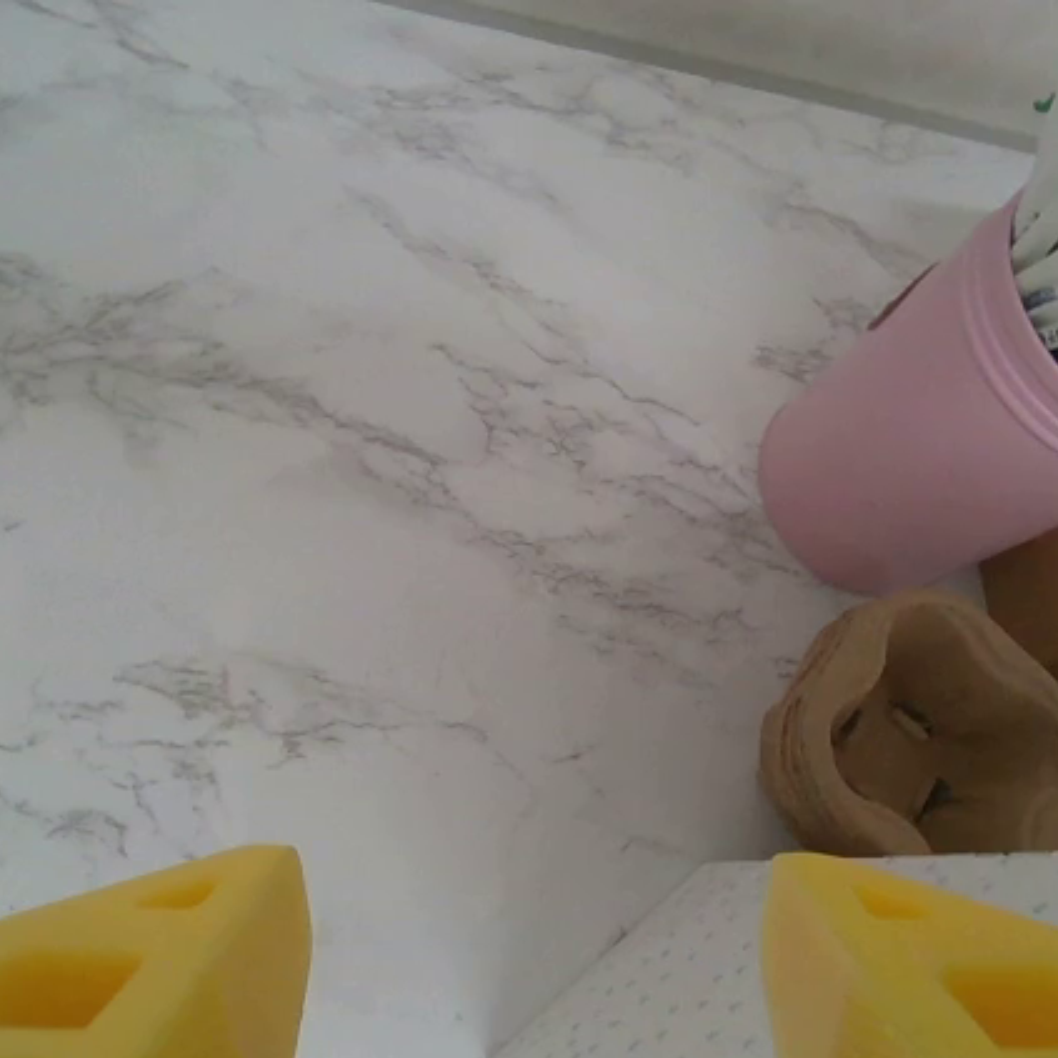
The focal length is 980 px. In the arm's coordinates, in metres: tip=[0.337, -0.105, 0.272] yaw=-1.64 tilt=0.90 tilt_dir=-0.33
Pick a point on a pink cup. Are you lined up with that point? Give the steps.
Pink cup: at (934, 461)
Where the gripper would land, going straight down: (304, 934)
Offset right in the picture ≈ 0.198 m
Offset up in the picture ≈ 0.163 m
Picture right, in the arm's axes = (cos(yaw), sin(yaw)) = (cos(-1.64), sin(-1.64)) = (-0.069, -0.998)
Picture up, in the arm's axes = (-sin(yaw), cos(yaw)) = (0.998, -0.069)
Move = offset right × picture right + offset up × picture up = 0.198 × (-0.069, -0.998) + 0.163 × (0.998, -0.069) = (0.149, -0.209) m
Target = tip + move = (0.337, -0.105) + (0.149, -0.209) = (0.486, -0.314) m
Length of the move = √(0.149² + (-0.209)²) = 0.257 m
Lined up (within 0.02 m)? 0.257 ≥ 0.02, so no
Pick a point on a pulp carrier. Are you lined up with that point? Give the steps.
Pulp carrier: at (934, 736)
Where the gripper would land, going straight down: (304, 934)
Offset right in the picture ≈ 0.234 m
Offset up in the picture ≈ 0.078 m
Picture right, in the arm's axes = (cos(yaw), sin(yaw)) = (cos(-1.64), sin(-1.64)) = (-0.069, -0.998)
Picture up, in the arm's axes = (-sin(yaw), cos(yaw)) = (0.998, -0.069)
Move = offset right × picture right + offset up × picture up = 0.234 × (-0.069, -0.998) + 0.078 × (0.998, -0.069) = (0.062, -0.239) m
Target = tip + move = (0.337, -0.105) + (0.062, -0.239) = (0.399, -0.344) m
Length of the move = √(0.062² + (-0.239)²) = 0.247 m
Lined up (within 0.02 m)? 0.247 ≥ 0.02, so no
